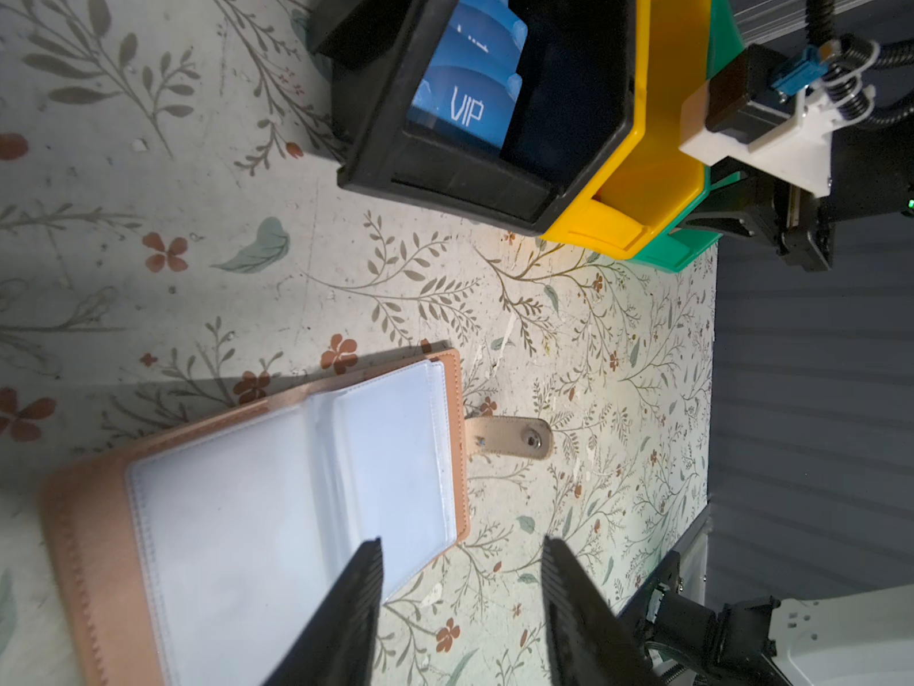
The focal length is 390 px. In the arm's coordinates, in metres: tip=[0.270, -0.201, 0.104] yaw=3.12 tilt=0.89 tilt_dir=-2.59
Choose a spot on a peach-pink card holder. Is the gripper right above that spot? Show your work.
Peach-pink card holder: pixel (266, 522)
Spot straight below the gripper: (308, 473)
Gap right in the picture ≈ -0.015 m
Gap up in the picture ≈ -0.014 m
Picture right, in the arm's axes = (cos(yaw), sin(yaw)) = (cos(3.12), sin(3.12)) = (-1.000, 0.022)
Picture up, in the arm's axes = (-sin(yaw), cos(yaw)) = (-0.022, -1.000)
Move = gap right × picture right + gap up × picture up = -0.015 × (-1.000, 0.022) + (-0.014) × (-0.022, -1.000) = (0.015, 0.014) m
Target = tip + move = (0.270, -0.201) + (0.015, 0.014) = (0.285, -0.187) m
Distance to move = √(0.015² + 0.014²) = 0.021 m
Lined up (within 0.02 m)? 0.021 ≥ 0.02, so no
